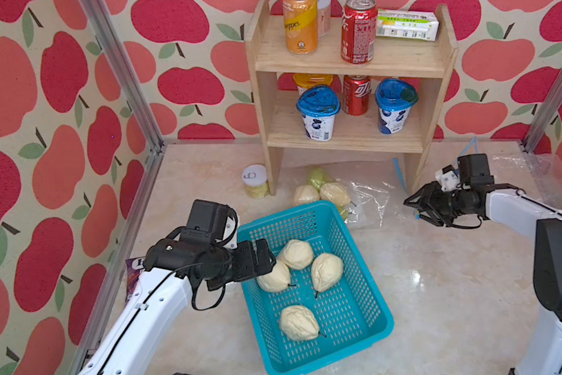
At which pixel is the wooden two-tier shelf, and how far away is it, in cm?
(358, 135), 95.5 cm
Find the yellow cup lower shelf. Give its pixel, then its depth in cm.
(303, 82), 93.2 cm
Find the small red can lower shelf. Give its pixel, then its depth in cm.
(355, 90), 92.2 cm
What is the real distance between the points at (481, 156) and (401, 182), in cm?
32.4
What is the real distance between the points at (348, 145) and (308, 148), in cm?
9.5
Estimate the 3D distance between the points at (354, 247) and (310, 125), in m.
0.296
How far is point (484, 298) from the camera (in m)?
0.917
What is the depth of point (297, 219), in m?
0.958
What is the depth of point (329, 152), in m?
1.205
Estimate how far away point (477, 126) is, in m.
1.236
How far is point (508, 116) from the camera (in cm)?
120.4
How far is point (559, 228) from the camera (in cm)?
54.3
